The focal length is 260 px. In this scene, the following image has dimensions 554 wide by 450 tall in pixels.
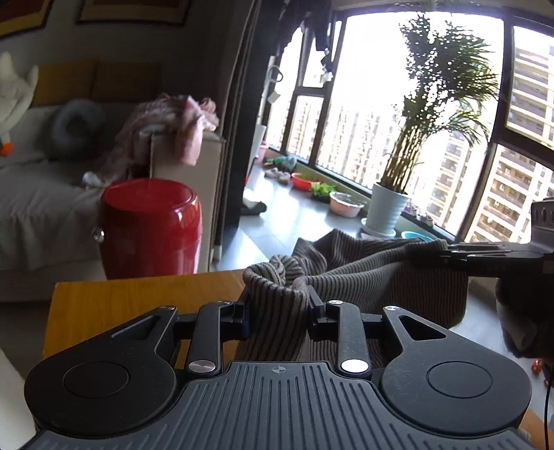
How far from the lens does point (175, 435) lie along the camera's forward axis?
3.7cm

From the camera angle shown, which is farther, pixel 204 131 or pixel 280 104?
pixel 280 104

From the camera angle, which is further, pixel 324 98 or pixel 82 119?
pixel 324 98

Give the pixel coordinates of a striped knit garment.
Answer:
(364, 273)

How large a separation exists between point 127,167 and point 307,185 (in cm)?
221.9

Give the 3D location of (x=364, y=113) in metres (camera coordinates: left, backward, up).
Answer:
(-0.944, -2.492, 1.245)

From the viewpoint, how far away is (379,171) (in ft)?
8.127

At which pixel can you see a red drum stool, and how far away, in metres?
[151,228], 0.478 metres

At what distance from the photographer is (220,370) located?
6.1cm

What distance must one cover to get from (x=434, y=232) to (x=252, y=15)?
78.75 inches

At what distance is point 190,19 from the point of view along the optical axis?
113.8 cm

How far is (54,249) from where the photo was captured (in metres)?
0.612

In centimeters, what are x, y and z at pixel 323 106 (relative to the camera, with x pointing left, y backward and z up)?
(-57.2, -293.6, 152.8)

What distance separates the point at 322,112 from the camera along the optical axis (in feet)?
9.684

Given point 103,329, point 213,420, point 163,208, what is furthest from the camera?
point 163,208

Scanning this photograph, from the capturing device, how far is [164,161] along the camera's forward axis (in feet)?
2.412

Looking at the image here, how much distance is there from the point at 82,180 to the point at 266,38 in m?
1.141

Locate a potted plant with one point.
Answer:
(388, 208)

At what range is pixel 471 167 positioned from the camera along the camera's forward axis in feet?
5.279

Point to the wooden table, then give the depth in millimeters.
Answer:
(139, 301), 289 millimeters

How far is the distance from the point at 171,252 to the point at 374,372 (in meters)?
0.529
